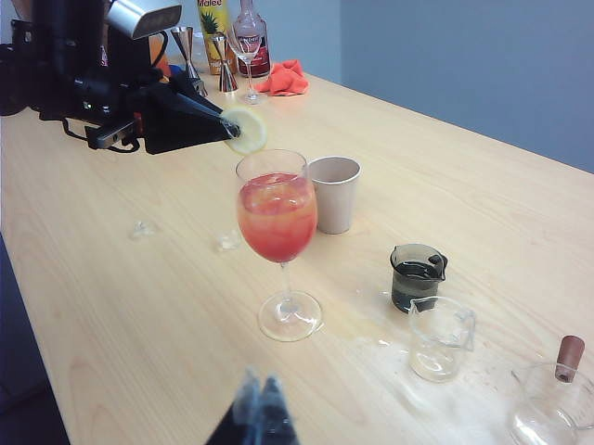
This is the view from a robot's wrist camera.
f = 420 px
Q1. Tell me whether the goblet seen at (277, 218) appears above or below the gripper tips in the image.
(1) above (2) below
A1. (1) above

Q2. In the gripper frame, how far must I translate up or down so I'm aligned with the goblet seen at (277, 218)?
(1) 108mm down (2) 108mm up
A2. (1) 108mm down

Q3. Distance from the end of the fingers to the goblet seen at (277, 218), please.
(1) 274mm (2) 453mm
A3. (1) 274mm

